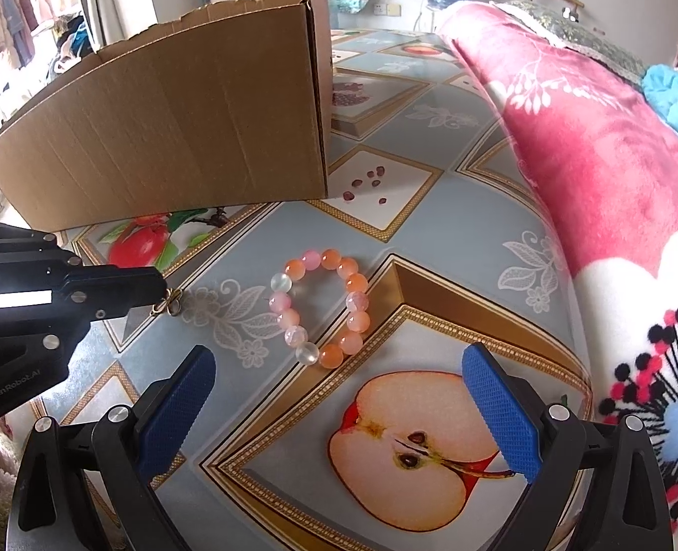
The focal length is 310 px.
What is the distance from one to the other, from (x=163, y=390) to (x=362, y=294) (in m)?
0.088

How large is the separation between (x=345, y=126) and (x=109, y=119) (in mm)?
170

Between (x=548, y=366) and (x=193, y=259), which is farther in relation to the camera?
(x=193, y=259)

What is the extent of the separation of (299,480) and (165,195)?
0.174 m

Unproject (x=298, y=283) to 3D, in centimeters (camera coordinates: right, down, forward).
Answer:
(-2.0, 0.4, 14.7)

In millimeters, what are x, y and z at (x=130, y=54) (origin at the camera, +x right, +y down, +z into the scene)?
(-93, -97, 86)

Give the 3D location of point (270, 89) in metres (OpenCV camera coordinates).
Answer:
(-0.031, -0.082, 0.116)

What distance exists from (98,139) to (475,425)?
9.16 inches

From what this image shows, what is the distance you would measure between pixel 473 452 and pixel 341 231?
124mm

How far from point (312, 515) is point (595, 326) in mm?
175

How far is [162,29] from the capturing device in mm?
217

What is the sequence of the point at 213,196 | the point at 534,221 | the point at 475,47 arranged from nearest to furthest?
1. the point at 534,221
2. the point at 213,196
3. the point at 475,47

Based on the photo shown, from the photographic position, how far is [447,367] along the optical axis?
11.5 cm

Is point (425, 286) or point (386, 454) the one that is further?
point (425, 286)

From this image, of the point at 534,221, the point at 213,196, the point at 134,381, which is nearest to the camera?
the point at 134,381

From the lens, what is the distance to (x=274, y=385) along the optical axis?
121 millimetres

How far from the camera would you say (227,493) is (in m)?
0.096

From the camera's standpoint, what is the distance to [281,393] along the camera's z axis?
119 mm

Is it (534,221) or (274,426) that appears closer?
(274,426)

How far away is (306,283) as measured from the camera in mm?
147

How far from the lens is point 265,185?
0.167 metres

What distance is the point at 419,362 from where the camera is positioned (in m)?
0.119

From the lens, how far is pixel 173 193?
0.549 ft
